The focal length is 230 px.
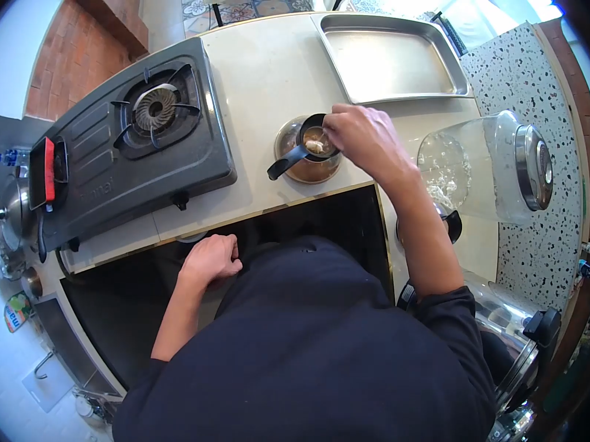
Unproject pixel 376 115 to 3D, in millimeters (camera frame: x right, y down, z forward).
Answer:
(117, -150, 284)

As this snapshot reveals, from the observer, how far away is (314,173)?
51.3cm

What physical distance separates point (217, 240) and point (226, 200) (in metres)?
0.147

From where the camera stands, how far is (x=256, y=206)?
556mm

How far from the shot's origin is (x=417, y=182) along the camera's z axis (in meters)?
0.263

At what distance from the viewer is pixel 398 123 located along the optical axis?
55.6 cm

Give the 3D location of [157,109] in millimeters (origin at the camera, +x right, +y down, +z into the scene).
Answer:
(-309, -258, 402)

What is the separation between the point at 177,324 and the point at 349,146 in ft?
1.330

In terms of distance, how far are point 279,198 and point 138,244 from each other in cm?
41.3

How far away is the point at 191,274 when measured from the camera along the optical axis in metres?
0.356

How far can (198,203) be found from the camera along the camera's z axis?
1.757 ft

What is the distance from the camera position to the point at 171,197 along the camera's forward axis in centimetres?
44.1

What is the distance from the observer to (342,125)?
289mm

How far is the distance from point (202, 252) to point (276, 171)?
0.652 feet

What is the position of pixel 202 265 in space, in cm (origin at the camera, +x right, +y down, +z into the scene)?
(-16.0, 7.8, 36.7)

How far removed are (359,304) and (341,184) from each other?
359 mm

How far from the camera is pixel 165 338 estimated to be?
1.071 feet

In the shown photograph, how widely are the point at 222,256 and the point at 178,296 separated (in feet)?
0.370
